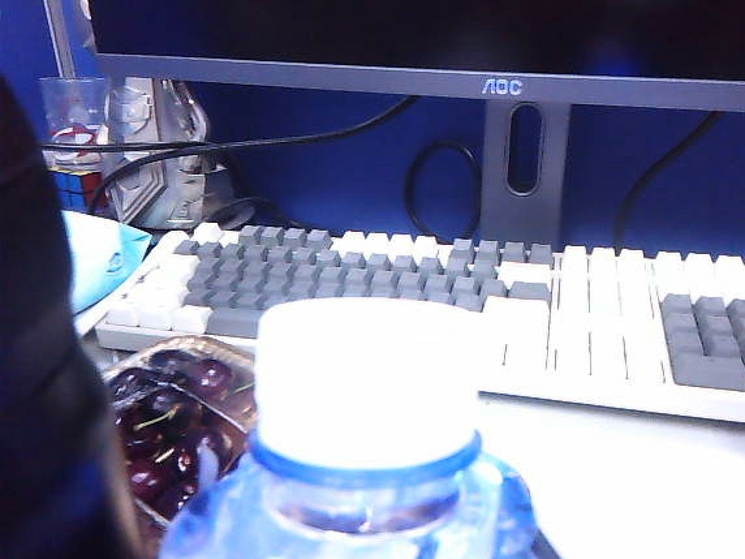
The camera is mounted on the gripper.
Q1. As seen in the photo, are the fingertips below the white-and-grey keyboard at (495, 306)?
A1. Yes.

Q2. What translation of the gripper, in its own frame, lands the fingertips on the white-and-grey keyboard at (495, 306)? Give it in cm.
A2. Right 5.0 cm, down 14.3 cm, forward 24.7 cm.

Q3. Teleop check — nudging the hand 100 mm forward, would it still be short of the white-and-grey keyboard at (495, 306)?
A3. Yes.

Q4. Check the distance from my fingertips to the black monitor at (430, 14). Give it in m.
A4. 0.312 m.

